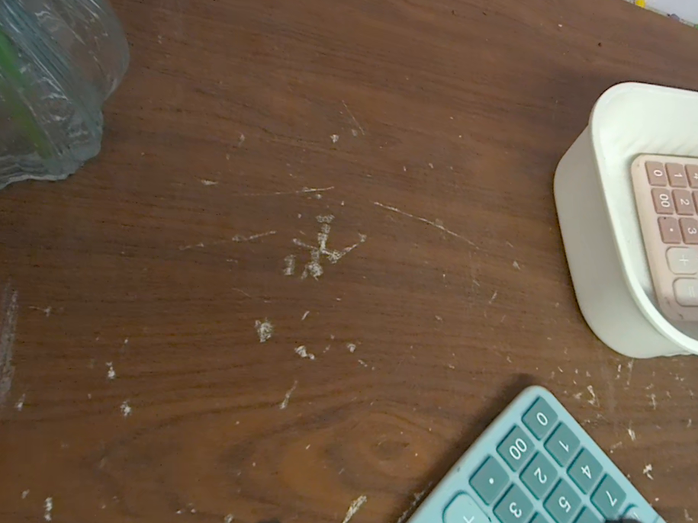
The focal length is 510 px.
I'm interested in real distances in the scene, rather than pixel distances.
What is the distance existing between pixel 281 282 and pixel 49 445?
0.375ft

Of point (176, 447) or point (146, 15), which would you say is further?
point (146, 15)

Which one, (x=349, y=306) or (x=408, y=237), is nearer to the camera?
(x=349, y=306)

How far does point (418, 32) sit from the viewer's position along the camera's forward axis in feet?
1.178

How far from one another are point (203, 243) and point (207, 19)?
0.136 m

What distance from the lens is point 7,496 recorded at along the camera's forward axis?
0.229 metres

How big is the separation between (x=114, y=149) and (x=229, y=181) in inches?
2.20

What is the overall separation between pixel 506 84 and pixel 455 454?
245mm

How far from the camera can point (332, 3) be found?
0.350 m

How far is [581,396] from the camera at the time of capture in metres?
0.290

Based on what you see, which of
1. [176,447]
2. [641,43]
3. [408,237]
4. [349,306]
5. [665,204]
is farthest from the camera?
[641,43]

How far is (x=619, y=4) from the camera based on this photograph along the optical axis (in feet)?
1.400

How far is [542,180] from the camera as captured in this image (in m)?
0.339

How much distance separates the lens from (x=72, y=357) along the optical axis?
25.0 centimetres

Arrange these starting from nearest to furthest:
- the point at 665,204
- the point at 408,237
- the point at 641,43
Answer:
the point at 408,237 → the point at 665,204 → the point at 641,43

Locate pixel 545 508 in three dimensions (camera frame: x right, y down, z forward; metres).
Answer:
(0.098, 0.115, 0.244)

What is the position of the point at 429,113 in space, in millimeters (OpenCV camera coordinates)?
(55, -92, 337)

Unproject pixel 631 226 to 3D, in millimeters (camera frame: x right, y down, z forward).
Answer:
(199, -23, 333)

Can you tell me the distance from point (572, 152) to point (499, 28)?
5.03 inches

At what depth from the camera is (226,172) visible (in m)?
0.294

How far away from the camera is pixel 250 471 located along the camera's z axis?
0.247 metres

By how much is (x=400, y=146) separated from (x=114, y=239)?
6.43 inches

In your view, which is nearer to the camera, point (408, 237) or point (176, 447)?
point (176, 447)
